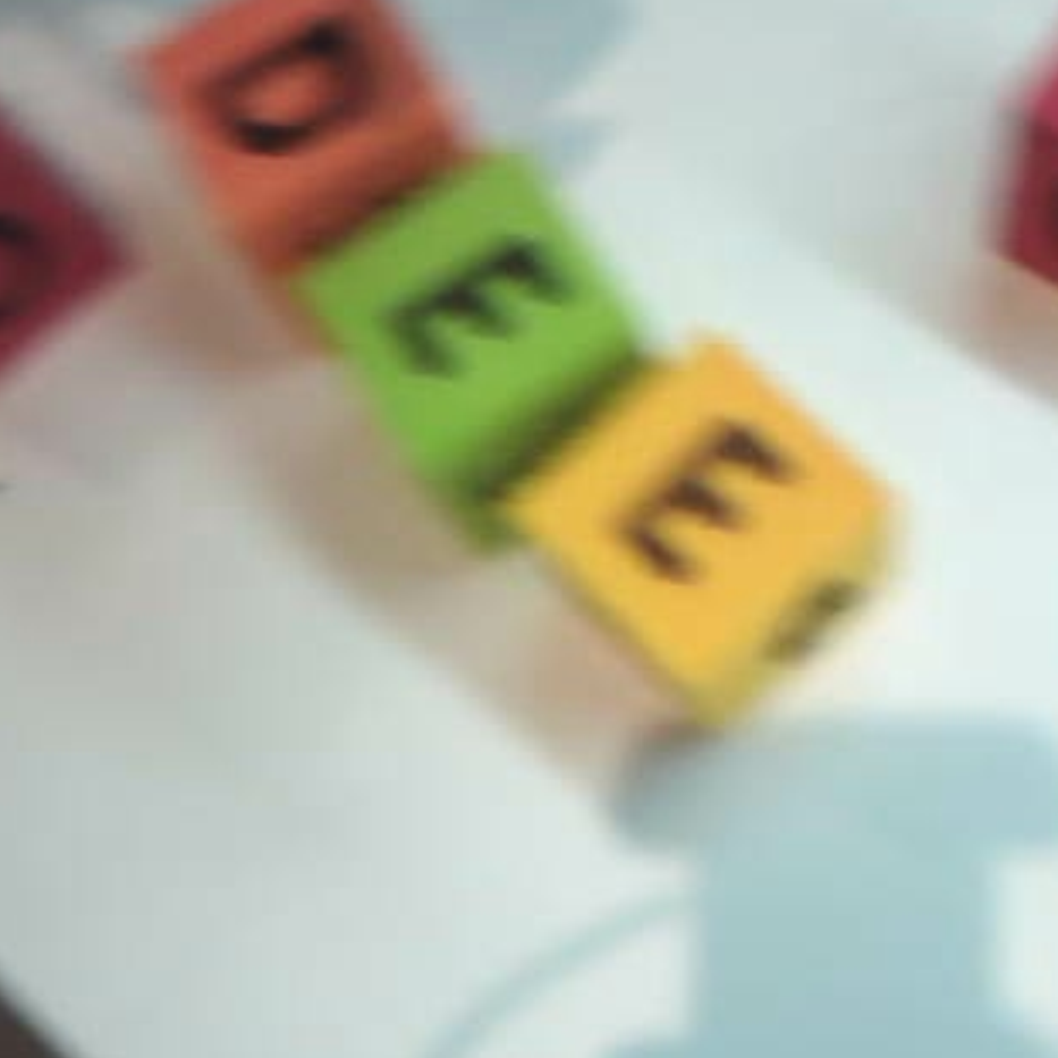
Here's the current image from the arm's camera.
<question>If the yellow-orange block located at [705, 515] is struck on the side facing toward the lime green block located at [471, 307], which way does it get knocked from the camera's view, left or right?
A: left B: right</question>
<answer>B</answer>
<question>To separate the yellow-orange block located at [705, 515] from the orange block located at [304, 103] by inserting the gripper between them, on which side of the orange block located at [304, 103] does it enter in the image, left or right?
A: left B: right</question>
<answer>B</answer>
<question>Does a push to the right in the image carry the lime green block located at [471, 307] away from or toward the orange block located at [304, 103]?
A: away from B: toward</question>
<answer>A</answer>
